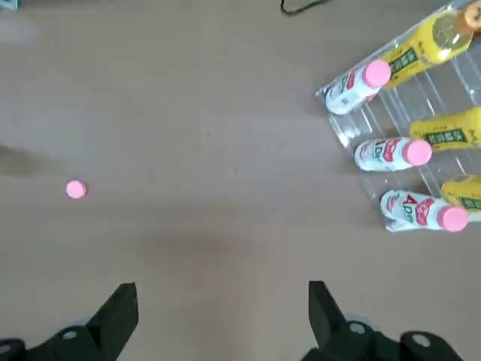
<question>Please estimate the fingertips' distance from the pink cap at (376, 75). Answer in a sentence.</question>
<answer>The gap is 42.5 cm.</answer>
